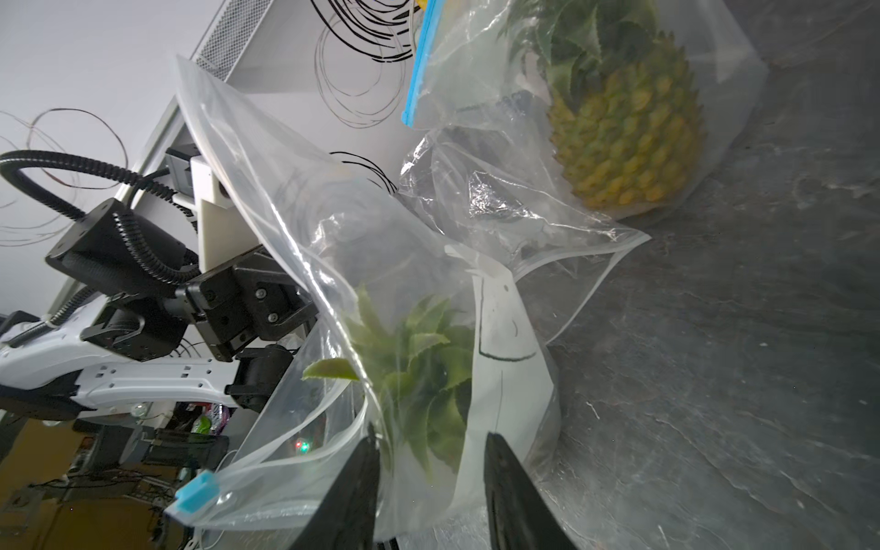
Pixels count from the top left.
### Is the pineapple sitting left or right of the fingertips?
right

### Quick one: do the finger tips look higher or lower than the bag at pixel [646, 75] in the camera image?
lower

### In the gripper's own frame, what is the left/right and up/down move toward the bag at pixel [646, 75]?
right 14.5cm, then up 10.7cm

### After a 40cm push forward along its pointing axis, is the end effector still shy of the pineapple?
no

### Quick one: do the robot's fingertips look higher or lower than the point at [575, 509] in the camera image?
higher

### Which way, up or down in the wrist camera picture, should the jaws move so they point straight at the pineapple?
up

